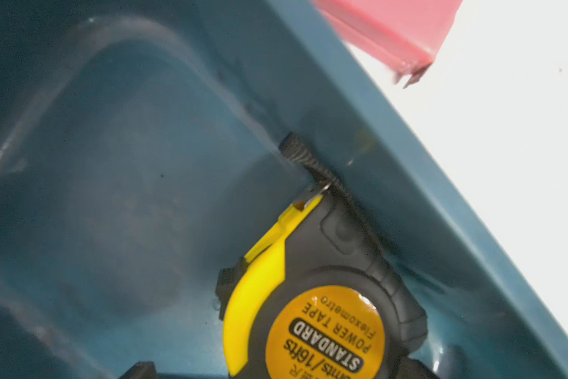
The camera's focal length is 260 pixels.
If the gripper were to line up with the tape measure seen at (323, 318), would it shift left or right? right
